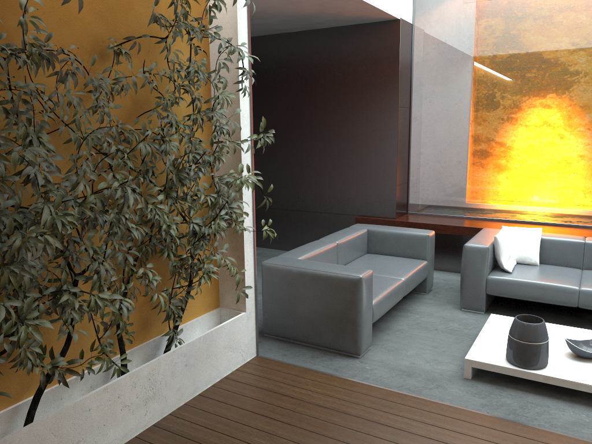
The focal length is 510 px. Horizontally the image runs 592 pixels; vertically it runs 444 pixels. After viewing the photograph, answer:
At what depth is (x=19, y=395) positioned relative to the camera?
2.59 meters

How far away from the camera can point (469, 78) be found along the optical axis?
6.22 metres

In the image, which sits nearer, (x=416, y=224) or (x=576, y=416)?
(x=576, y=416)

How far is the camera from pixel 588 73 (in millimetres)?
5589

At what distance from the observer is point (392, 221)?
640cm

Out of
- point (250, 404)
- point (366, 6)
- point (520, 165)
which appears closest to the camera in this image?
point (250, 404)

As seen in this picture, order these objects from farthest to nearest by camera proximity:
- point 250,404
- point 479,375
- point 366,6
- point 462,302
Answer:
1. point 366,6
2. point 462,302
3. point 479,375
4. point 250,404

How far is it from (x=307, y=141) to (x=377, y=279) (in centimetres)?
286

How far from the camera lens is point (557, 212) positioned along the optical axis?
19.6 feet

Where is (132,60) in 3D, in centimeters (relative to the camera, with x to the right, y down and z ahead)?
(-97, -95, 303)

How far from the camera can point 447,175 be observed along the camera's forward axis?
6536 millimetres

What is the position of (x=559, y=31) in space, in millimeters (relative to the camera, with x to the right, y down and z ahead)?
(2913, -2103, 5659)

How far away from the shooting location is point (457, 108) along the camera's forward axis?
6.34 metres

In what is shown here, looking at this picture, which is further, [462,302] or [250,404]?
[462,302]

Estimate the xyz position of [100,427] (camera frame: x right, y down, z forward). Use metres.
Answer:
(-1.04, 1.10, 2.74)

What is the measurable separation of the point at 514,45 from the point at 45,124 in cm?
537

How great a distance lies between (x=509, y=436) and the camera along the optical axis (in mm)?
2911

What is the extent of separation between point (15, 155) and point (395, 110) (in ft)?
16.4

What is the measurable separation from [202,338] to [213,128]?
1482 millimetres

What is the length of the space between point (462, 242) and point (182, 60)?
4.19m

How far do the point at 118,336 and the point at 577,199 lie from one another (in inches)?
204

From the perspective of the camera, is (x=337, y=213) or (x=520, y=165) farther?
(x=337, y=213)

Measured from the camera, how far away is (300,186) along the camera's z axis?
23.3ft
